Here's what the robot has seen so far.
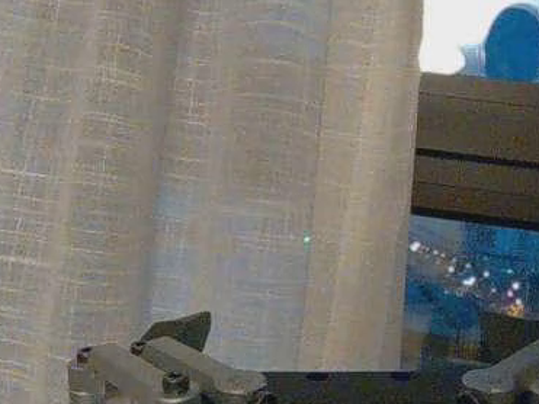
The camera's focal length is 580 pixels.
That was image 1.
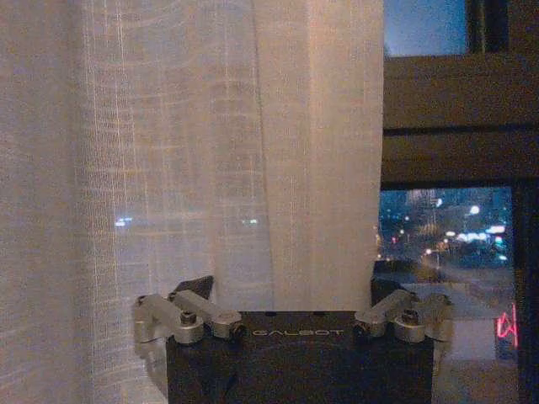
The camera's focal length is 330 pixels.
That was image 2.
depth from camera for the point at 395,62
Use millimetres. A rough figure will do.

~294 millimetres

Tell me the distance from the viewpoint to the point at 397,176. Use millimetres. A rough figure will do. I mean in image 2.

~310 millimetres

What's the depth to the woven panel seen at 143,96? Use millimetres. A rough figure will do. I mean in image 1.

~338 millimetres

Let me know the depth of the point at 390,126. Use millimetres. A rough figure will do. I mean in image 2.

~306 millimetres

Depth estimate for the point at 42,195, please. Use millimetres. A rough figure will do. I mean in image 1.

~333 millimetres

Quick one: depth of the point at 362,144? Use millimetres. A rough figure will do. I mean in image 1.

~326 millimetres

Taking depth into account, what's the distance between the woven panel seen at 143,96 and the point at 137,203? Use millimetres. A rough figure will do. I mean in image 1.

~62 millimetres

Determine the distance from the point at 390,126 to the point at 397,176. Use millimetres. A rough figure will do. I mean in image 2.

~47 millimetres

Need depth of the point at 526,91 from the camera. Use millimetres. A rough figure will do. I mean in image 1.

~416 millimetres

